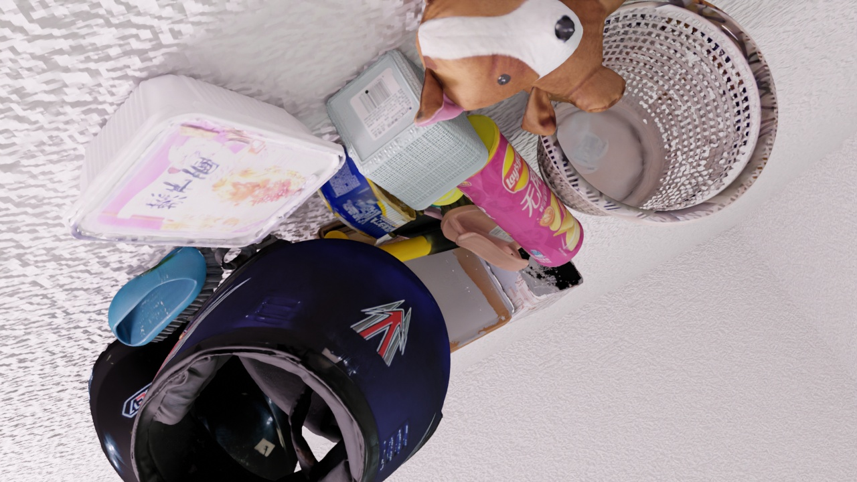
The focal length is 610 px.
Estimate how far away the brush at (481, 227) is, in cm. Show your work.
Edge pixels: (443, 206), (520, 270)
Real span parallel to the image plane ≈ 11.8 cm
Span in pixels = √((520 − 443)² + (270 − 206)²) = 100 px
Distance from the camera = focal length × real span / span in pixels = 610 × 11.8 / 100 = 72.0 cm
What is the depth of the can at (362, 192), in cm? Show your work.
Edge pixels: (345, 153), (417, 216)
Real span parallel to the image plane ≈ 9.4 cm
Span in pixels = √((417 − 345)² + (216 − 153)²) = 96 px
Distance from the camera = focal length × real span / span in pixels = 610 × 9.4 / 96 = 59.7 cm
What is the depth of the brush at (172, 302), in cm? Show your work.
Edge pixels: (114, 334), (215, 258)
Real span parallel to the image plane ≈ 12.3 cm
Span in pixels = √((215 − 114)² + (334 − 258)²) = 126 px
Distance from the camera = focal length × real span / span in pixels = 610 × 12.3 / 126 = 59.5 cm
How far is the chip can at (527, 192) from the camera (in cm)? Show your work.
Edge pixels: (467, 117), (578, 249)
Real span parallel to the image plane ≈ 18.4 cm
Span in pixels = √((578 − 467)² + (249 − 117)²) = 172 px
Distance from the camera = focal length × real span / span in pixels = 610 × 18.4 / 172 = 65.3 cm
